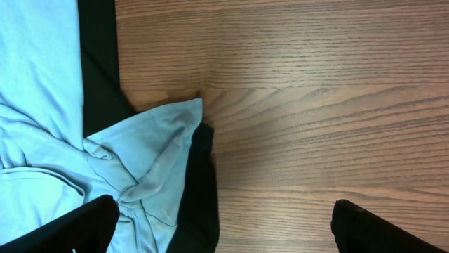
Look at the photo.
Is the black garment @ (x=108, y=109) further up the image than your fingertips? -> Yes.
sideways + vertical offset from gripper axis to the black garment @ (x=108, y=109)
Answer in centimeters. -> 13.7 cm to the left; 2.7 cm down.
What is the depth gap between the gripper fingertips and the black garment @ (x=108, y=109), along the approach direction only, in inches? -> 7.0 in.
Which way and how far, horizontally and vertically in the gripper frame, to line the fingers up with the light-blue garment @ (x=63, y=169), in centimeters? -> 20.1 cm to the left; 9.8 cm down.
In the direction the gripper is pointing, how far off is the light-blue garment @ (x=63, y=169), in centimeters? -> 15.8 cm.
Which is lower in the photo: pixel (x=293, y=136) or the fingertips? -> The fingertips.
